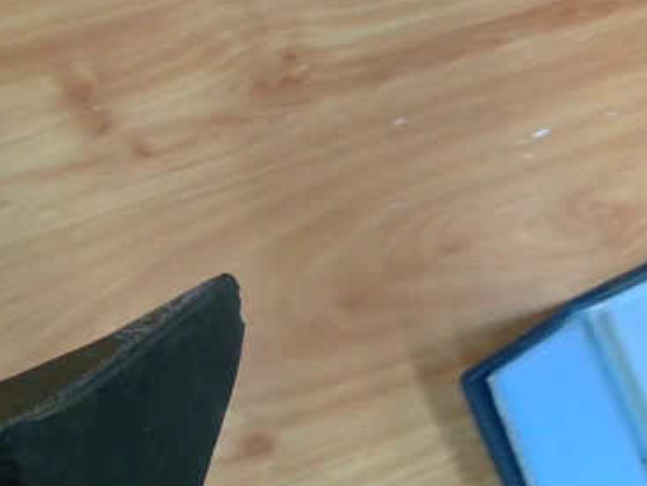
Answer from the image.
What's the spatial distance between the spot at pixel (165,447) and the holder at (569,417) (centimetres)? 25.5 cm
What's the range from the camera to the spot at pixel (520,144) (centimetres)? 36.3 cm
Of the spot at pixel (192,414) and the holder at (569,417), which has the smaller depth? The spot at pixel (192,414)
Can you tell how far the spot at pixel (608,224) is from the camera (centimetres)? 36.2 cm
